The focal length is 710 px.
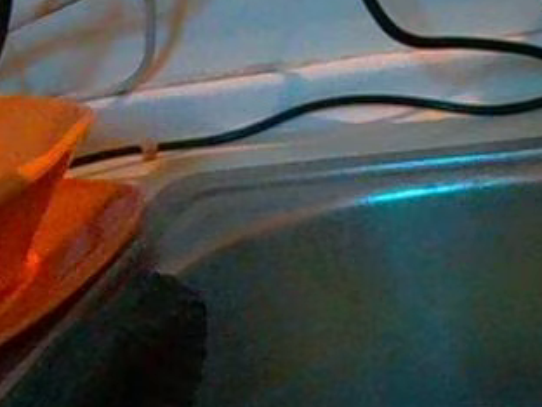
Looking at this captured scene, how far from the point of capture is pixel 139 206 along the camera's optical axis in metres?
0.358

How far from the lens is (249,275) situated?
338mm

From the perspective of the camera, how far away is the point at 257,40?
0.432 metres

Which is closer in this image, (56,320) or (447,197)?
(56,320)

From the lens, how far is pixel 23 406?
70 mm

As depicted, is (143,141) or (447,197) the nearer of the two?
(447,197)

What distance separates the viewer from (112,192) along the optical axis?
37.9 cm

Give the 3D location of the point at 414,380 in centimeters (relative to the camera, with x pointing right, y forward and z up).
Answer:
(7.7, 36.4, -9.5)

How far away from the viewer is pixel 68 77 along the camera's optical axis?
481 mm

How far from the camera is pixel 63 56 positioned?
18.58 inches

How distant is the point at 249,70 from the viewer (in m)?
0.445

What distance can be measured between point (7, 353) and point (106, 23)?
23.9 centimetres

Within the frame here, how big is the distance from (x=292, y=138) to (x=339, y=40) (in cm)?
6.4

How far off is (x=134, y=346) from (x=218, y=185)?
0.310 m

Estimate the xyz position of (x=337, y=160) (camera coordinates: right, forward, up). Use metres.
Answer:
(0.037, 0.378, 0.022)

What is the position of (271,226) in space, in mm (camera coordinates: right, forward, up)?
(1, 345, -12)

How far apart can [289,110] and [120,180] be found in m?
0.109

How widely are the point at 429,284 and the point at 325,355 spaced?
65 millimetres

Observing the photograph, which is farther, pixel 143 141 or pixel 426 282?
pixel 143 141

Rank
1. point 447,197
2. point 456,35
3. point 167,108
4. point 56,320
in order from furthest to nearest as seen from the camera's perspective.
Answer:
point 167,108 → point 456,35 → point 447,197 → point 56,320

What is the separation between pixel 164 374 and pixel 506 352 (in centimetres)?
30.0

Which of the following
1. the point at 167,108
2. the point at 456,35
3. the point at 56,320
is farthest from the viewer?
the point at 167,108

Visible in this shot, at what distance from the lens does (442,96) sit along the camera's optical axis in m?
0.399
